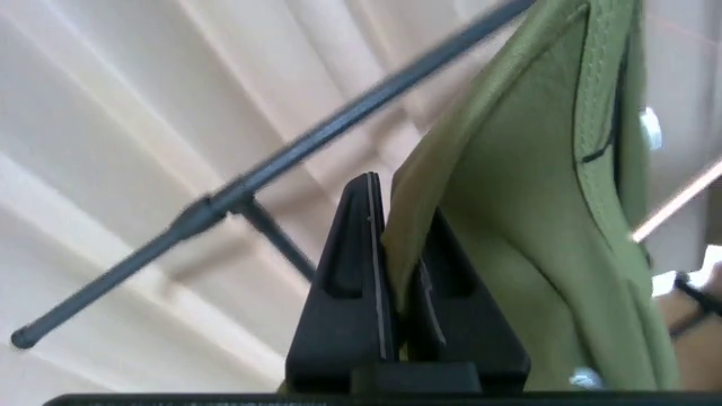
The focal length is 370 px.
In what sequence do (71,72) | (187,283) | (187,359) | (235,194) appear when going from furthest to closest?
(187,359)
(187,283)
(71,72)
(235,194)

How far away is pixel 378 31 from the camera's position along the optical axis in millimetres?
547

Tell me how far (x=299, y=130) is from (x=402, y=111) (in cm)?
18.3

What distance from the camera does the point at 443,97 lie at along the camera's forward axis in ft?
2.004

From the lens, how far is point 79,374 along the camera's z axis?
677mm

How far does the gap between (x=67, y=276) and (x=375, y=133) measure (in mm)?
539

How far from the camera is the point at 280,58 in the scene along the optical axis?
53.1 cm

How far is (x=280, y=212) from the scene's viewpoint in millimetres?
605

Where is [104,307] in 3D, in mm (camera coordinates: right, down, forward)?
(-432, 181, 633)

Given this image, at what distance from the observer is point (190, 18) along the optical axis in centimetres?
48.7

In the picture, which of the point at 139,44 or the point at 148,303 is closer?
the point at 139,44

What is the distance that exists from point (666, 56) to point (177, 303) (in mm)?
1004

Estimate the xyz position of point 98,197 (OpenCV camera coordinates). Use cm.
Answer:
(-36.1, -0.5, 51.7)

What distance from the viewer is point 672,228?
0.973 m

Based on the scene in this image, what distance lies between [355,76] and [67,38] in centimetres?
32.6

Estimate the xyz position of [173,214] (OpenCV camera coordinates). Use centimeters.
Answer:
(-28.7, 2.0, 58.0)

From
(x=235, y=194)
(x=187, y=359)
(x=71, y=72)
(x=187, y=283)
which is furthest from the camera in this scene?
(x=187, y=359)

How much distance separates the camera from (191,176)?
0.549m

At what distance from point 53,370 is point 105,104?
51.2cm

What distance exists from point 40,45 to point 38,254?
0.315m

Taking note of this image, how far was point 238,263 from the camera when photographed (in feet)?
2.187

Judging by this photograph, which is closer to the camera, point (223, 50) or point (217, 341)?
point (223, 50)

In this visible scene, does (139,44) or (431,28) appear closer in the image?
(139,44)
